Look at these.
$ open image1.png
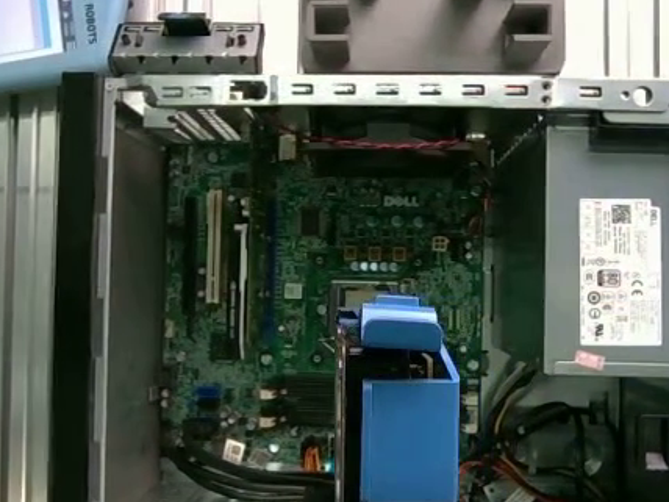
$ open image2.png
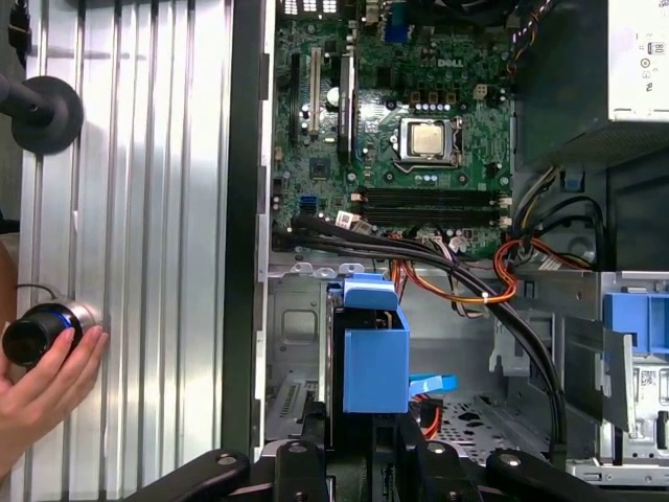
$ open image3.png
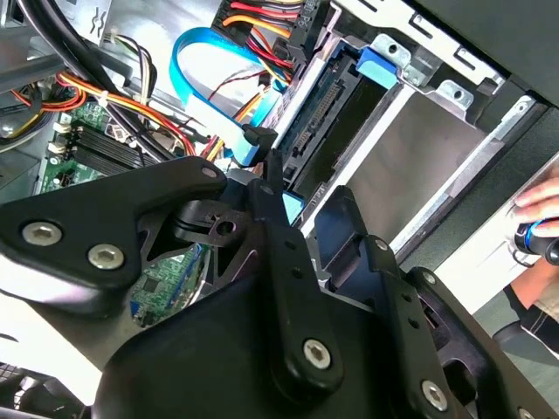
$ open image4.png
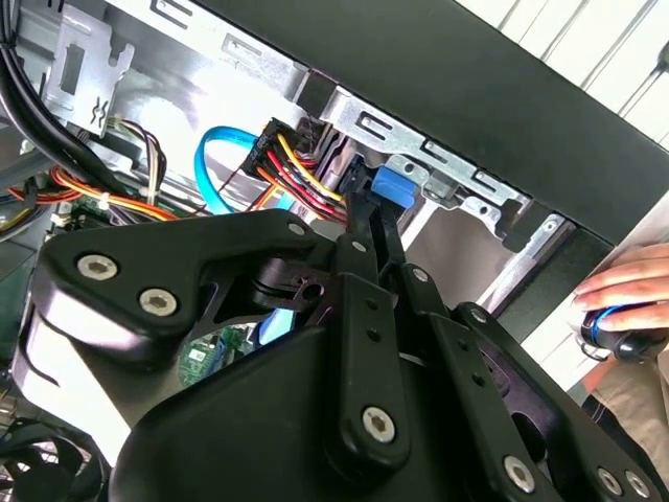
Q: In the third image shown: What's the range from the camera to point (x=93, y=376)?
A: 2.4in
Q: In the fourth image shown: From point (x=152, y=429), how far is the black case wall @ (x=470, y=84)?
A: 4.9in
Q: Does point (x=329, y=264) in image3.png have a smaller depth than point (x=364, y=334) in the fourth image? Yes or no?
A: No
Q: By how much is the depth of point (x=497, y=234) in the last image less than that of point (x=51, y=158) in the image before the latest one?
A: 5.7in
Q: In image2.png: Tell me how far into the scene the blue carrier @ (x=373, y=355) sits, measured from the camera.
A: 4.9in
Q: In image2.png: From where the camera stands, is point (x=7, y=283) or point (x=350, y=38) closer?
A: Point (x=350, y=38)
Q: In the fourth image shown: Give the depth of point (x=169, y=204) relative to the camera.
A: 12.8in
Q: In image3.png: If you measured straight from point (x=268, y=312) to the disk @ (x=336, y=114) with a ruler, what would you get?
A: 4.4in
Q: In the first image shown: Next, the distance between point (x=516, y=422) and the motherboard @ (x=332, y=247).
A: 7.5in
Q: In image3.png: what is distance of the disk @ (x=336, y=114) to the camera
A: 6.3in
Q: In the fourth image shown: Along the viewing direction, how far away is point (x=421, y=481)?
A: 2.6in
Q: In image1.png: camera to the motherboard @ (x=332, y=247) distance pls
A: 18.6in
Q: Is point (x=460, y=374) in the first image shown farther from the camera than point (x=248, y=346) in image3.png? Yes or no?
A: Yes
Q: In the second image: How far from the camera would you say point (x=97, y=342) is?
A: 16.7in
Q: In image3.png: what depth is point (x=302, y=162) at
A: 6.7in
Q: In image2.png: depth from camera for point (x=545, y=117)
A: 14.6in
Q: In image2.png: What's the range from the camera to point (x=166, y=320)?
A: 17.2in
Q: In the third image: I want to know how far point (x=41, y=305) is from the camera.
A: 2.5in
